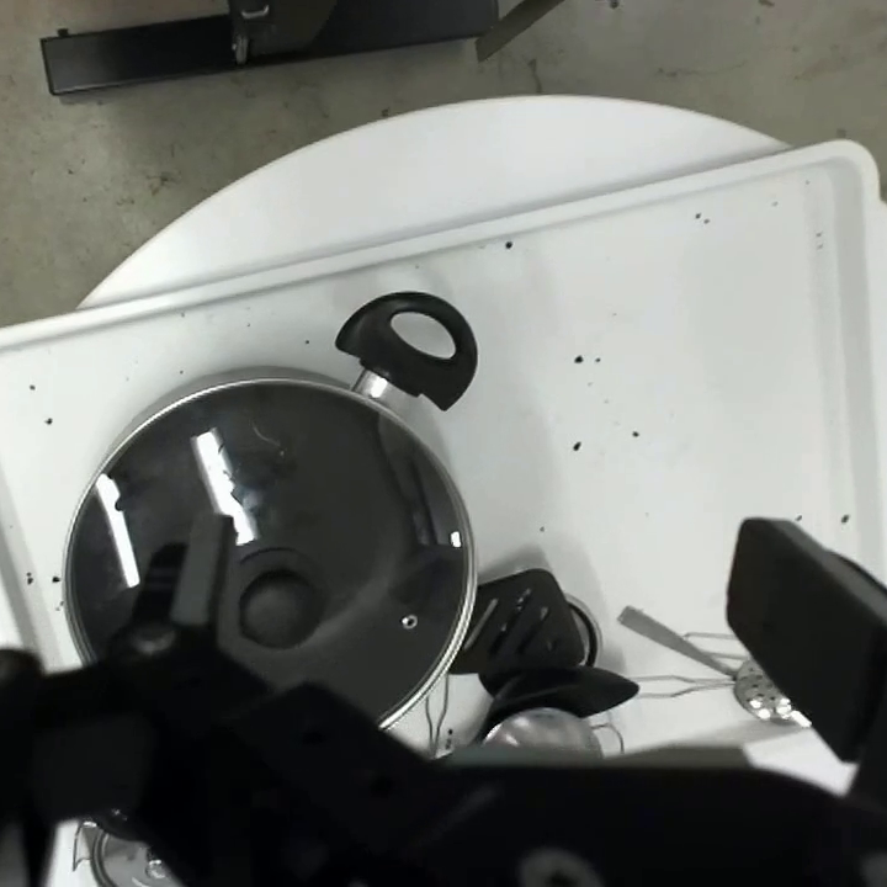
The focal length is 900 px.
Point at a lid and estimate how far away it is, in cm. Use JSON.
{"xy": [279, 451], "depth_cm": 58.6}
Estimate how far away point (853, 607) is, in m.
0.128
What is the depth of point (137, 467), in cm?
57.6
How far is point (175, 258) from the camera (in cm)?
61.5
